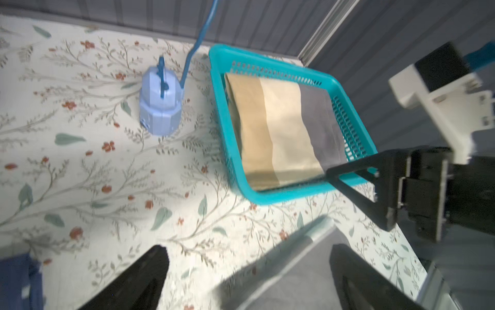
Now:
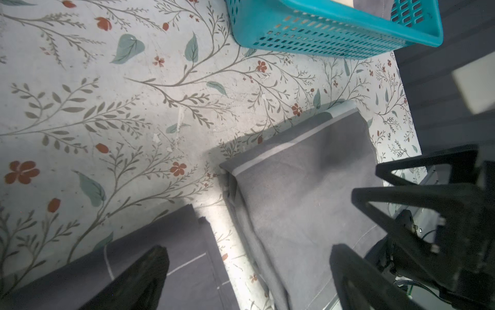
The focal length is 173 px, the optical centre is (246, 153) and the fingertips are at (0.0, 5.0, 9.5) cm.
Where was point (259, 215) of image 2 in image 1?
out of view
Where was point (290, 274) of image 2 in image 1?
out of view
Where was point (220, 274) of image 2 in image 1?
out of view
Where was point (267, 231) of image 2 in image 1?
out of view
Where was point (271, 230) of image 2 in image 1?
out of view
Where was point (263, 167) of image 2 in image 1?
[255, 307]
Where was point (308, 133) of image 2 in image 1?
[293, 262]
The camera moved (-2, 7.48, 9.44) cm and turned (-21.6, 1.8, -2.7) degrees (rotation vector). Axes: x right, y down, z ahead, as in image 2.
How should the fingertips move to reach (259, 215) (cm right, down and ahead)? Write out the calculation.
Match in image 1: out of view, so can't triangulate
Depth ≈ 16.4 cm
Right of the camera ≈ 1.2 cm
Down from the camera ≈ 5.4 cm
Offset = (right, down, depth) − fingertips = (1.2, 5.4, 16.4) − (0.0, 5.0, 9.5) = (1.2, 0.4, 6.9) cm
Between the fingers? no
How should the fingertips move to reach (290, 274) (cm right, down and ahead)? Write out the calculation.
Match in image 1: out of view, so can't triangulate
Depth ≈ 18.1 cm
Right of the camera ≈ 4.6 cm
Down from the camera ≈ 11.8 cm
Offset = (right, down, depth) − fingertips = (4.6, 11.8, 18.1) − (0.0, 5.0, 9.5) = (4.6, 6.8, 8.6) cm
Between the fingers? no
